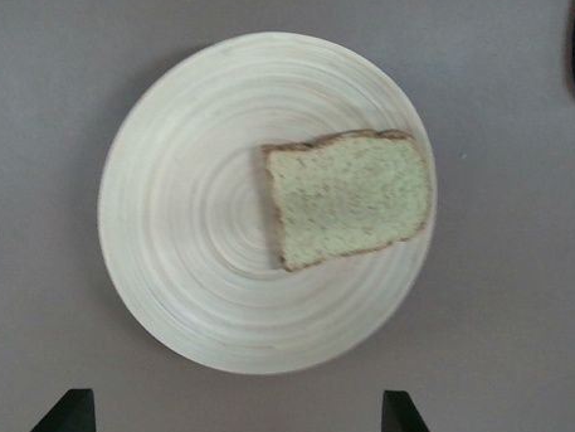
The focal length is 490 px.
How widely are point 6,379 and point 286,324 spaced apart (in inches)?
10.35

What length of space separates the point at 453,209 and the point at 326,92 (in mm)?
201

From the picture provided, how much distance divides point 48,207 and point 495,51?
0.448 metres

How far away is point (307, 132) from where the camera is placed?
43.7 centimetres

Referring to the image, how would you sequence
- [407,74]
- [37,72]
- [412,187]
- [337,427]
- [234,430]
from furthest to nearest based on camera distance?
[337,427] → [234,430] → [407,74] → [412,187] → [37,72]

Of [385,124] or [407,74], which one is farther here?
[407,74]

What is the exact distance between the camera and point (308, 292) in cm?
47.4

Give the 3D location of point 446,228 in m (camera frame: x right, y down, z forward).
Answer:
(0.170, 0.014, 0.529)

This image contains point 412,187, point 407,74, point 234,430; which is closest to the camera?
point 412,187

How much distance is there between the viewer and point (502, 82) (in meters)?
0.507

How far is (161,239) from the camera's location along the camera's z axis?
1.366 ft

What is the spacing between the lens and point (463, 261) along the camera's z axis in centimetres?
54.5

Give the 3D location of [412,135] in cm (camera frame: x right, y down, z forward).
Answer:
(11.1, -7.2, 44.4)

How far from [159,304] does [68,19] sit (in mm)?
244

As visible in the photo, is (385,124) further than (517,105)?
No

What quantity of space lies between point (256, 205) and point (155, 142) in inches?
4.17

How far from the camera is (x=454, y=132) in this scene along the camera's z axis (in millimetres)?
506

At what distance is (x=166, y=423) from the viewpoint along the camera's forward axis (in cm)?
48.6

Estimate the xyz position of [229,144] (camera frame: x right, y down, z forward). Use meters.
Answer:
(-0.050, -0.062, 0.421)

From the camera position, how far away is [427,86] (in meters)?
0.486

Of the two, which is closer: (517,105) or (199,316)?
(199,316)

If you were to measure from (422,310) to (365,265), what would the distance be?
0.384 feet

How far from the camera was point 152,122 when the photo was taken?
1.261 feet
